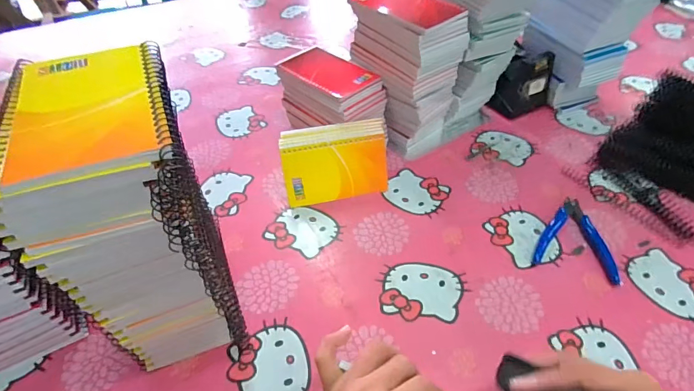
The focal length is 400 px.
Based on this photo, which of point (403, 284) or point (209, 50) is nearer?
point (403, 284)

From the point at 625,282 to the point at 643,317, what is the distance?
0.038m

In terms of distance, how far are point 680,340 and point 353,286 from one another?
322mm

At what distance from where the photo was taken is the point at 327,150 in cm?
49.2

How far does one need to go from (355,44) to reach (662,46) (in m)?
0.638

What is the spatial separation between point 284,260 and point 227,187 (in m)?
0.149

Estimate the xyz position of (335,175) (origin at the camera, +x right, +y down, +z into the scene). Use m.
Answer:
(-0.015, -0.026, 0.510)

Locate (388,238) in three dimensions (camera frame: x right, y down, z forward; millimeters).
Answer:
(50, 52, 478)

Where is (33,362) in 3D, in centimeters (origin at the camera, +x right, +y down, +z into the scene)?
(-30.2, 16.1, 38.4)

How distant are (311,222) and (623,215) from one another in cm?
38.3

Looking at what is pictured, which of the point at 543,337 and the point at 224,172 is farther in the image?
the point at 224,172

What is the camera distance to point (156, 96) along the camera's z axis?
0.825 feet

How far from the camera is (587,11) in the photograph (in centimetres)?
53.8

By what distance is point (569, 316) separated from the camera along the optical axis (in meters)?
0.406

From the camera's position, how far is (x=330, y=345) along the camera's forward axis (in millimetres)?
302

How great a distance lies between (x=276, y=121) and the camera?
25.21 inches

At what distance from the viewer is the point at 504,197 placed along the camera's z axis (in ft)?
1.699

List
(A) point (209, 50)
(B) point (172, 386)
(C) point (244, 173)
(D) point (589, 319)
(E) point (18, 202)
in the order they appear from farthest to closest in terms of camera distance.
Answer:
(A) point (209, 50) → (C) point (244, 173) → (D) point (589, 319) → (B) point (172, 386) → (E) point (18, 202)

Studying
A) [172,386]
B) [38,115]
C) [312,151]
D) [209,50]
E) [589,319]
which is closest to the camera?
[38,115]

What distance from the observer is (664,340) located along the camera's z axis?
38.7cm

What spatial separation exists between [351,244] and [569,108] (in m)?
0.436

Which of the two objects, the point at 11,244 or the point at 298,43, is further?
the point at 298,43

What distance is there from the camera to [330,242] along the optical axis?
1.563 ft
